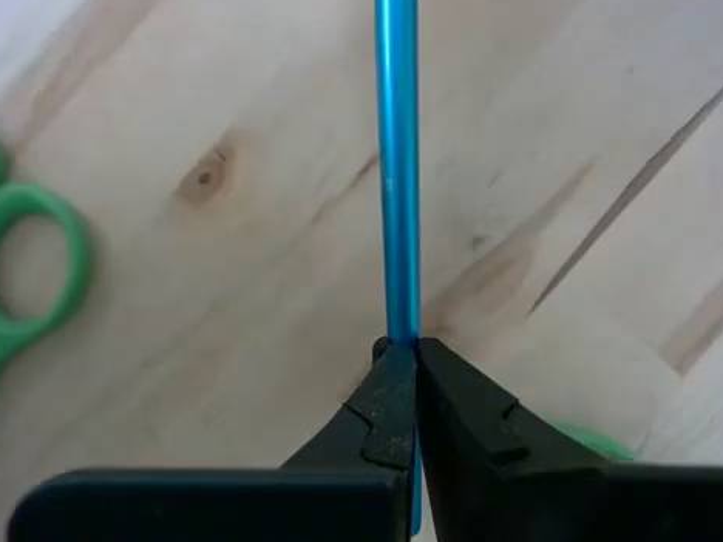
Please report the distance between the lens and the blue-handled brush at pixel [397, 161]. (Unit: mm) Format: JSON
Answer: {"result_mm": 102}
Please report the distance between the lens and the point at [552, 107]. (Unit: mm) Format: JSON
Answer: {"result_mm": 124}
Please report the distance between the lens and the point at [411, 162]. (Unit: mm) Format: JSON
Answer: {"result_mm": 102}
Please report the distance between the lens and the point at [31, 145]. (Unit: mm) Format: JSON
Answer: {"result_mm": 119}
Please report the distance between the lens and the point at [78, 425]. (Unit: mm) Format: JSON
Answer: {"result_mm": 125}
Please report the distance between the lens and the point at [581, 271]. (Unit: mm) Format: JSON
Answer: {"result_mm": 128}
